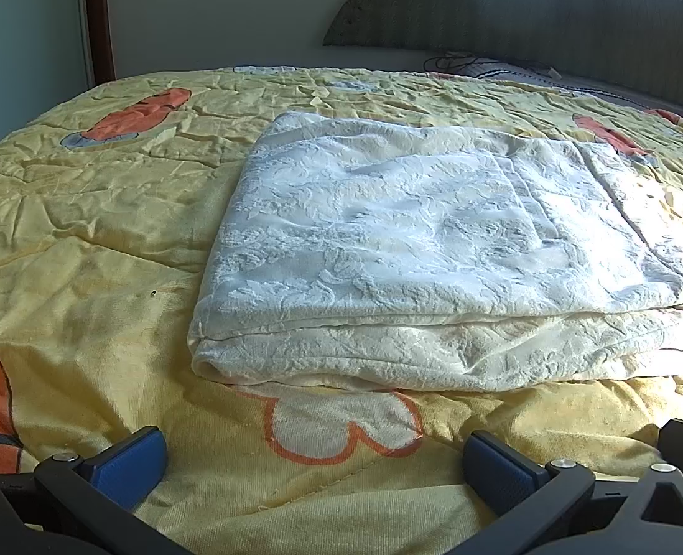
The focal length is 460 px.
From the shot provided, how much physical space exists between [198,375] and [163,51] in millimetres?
1528

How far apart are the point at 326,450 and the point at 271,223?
111mm

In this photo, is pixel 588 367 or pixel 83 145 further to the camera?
pixel 83 145

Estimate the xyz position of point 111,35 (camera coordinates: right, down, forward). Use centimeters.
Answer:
(-76.0, -84.8, 128.2)

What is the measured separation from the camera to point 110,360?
150 millimetres

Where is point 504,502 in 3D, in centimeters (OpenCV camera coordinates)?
(4.4, 5.8, 10.6)

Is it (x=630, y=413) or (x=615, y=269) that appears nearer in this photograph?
(x=630, y=413)

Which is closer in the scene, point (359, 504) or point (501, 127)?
point (359, 504)

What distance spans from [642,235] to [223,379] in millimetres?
245

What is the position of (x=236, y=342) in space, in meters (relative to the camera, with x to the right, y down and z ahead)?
(-0.036, 0.022, 0.157)

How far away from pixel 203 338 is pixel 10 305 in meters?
0.115

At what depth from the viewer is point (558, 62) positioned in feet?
4.519

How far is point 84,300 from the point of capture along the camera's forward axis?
0.190 m

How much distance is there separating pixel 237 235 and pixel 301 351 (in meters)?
0.073

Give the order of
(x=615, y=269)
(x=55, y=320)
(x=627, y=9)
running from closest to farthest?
(x=55, y=320) → (x=615, y=269) → (x=627, y=9)

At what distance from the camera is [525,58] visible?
137.5 centimetres

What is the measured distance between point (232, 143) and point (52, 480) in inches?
13.26

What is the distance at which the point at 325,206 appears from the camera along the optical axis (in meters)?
0.228

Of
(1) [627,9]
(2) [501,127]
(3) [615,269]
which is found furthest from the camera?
(1) [627,9]

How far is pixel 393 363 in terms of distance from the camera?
6.10 inches

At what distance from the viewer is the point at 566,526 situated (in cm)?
7.6

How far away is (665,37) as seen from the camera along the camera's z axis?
1.278 m

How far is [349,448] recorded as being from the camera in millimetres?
141
